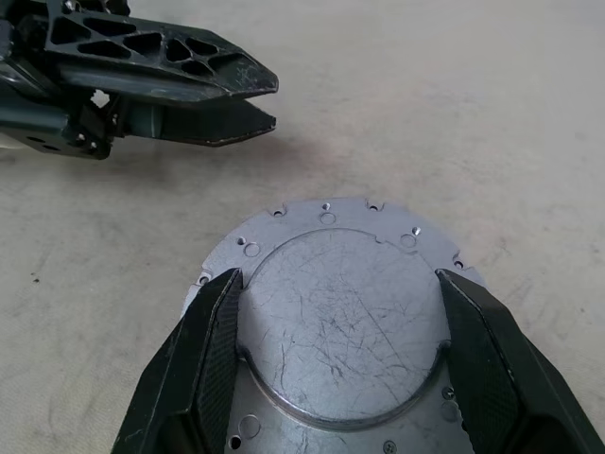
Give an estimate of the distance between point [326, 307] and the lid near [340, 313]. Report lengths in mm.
4 millimeters.
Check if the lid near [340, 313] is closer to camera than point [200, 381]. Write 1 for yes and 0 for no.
0
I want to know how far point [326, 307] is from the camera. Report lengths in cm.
10.0 centimeters.
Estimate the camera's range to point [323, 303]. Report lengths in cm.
10.1 centimeters.
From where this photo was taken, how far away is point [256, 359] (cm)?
9.3 centimeters.
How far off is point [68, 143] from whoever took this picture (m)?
0.125 meters.
